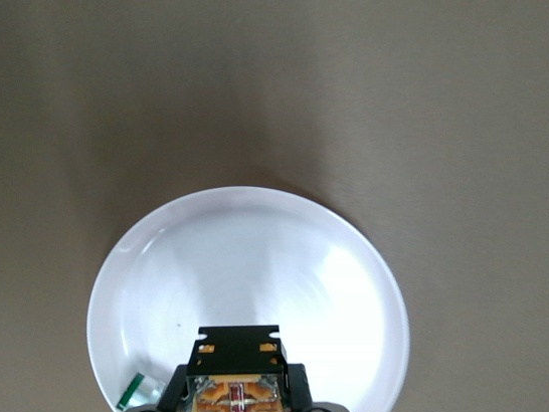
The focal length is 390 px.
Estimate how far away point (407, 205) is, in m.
0.218
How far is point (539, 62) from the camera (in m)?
0.199
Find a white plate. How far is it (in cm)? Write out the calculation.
Pixel: (221, 255)
Edges: (92, 295), (405, 312)
Apparent span = sqrt((405 - 92)**2 + (312 - 295)**2) = 313 px
Real span ~ 17.8 cm
Depth = focal length * real span / apparent span = 390 * 17.8 / 313 = 22.2 cm
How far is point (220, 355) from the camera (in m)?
0.141
